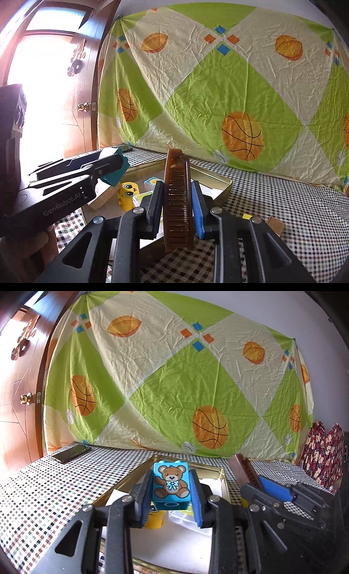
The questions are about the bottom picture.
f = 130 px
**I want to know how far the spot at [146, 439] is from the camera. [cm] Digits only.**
51.1

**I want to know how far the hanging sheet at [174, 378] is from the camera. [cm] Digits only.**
43.0

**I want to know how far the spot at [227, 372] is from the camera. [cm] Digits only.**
43.4

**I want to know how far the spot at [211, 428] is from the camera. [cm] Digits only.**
48.4

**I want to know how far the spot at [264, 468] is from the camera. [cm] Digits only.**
47.0

